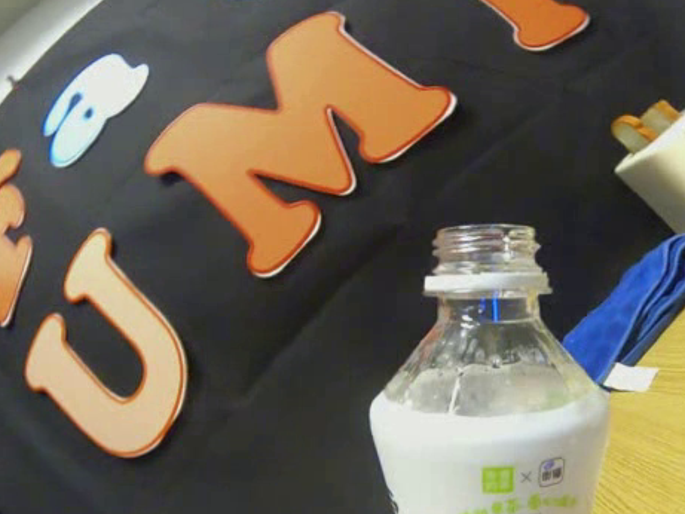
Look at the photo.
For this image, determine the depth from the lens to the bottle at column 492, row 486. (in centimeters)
I'd estimate 7.8 centimeters.
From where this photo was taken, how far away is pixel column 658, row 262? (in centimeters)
Roughly 44.0 centimeters.
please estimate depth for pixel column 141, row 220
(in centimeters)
Its depth is about 66.4 centimeters.
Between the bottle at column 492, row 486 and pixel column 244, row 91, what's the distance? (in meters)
Close to 0.702 meters.
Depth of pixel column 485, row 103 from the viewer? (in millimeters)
Estimated at 612 millimeters.
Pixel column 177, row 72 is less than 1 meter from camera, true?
yes
